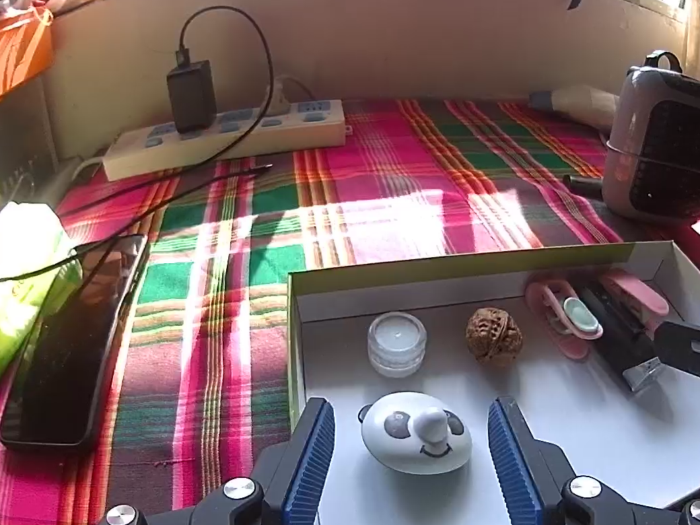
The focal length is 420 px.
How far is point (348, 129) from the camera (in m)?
0.401
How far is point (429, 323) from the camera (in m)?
0.216
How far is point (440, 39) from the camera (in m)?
0.442
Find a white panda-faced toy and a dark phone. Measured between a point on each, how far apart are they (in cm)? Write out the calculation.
White panda-faced toy: pixel (408, 429), depth ≈ 14.7 cm
Dark phone: pixel (57, 390), depth ≈ 16.6 cm
Offset across the image ≈ 19.7 cm
Depth offset = 16.6 - 14.7 = 1.9 cm
Total distance = sqrt(offset across the image^2 + depth offset^2) = sqrt(19.7^2 + 1.9^2) = 19.8 cm
